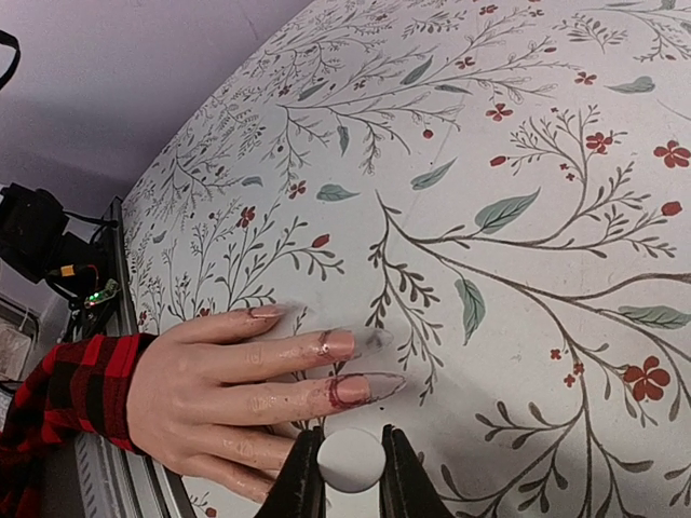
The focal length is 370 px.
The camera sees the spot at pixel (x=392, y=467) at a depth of 7 cm.
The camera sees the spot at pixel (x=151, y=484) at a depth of 18 cm.
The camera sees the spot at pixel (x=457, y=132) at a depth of 18 cm.
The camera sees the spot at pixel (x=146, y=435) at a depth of 16 cm.
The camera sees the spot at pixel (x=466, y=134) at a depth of 18 cm.
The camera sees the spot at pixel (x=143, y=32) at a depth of 45 cm.
